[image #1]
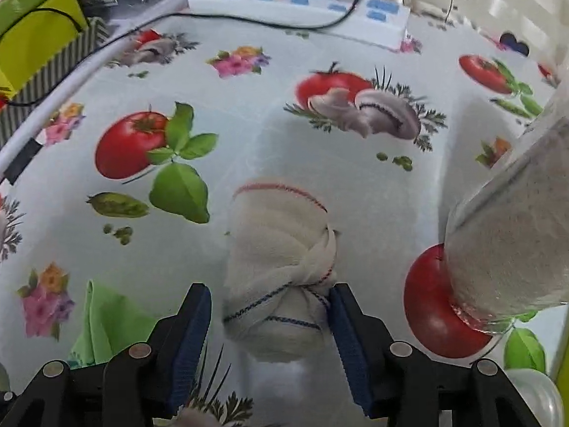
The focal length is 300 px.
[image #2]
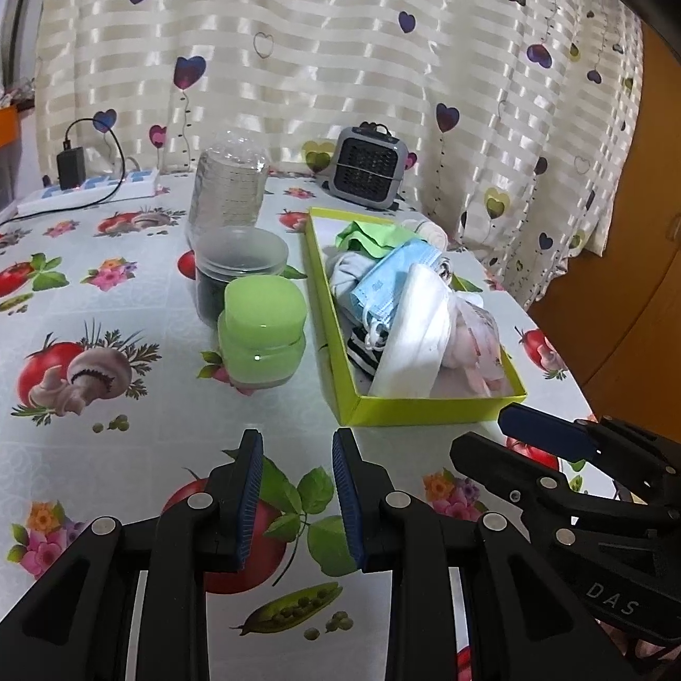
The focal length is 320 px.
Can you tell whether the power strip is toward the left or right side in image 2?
left

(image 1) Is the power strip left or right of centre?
right

